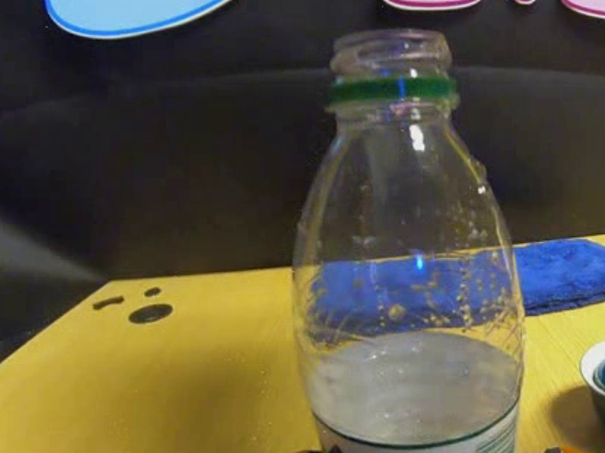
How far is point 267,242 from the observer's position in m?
0.561

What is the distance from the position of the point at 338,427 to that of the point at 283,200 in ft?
1.437

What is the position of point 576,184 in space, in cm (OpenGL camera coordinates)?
(32.6, 6.2, -50.0)

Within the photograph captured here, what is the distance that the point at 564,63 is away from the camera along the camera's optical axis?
0.441m

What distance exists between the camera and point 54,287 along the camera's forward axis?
600 millimetres

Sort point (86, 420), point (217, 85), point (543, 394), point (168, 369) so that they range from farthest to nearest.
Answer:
point (217, 85) → point (168, 369) → point (86, 420) → point (543, 394)

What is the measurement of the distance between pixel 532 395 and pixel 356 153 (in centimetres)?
24.4

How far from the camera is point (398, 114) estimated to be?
0.319ft

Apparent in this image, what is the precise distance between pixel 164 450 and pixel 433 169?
0.888ft

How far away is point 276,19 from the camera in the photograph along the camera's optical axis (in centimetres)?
44.2

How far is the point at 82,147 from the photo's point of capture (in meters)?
0.516

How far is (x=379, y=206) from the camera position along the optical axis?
9.7 cm

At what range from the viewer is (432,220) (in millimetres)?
95

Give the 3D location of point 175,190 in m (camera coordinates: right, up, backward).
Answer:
(-0.150, 0.048, -0.537)

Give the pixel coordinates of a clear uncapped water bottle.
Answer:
[408, 322]

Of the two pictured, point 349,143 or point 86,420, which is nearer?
point 349,143

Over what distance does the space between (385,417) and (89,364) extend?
0.379 meters

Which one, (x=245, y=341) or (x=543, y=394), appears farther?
(x=245, y=341)
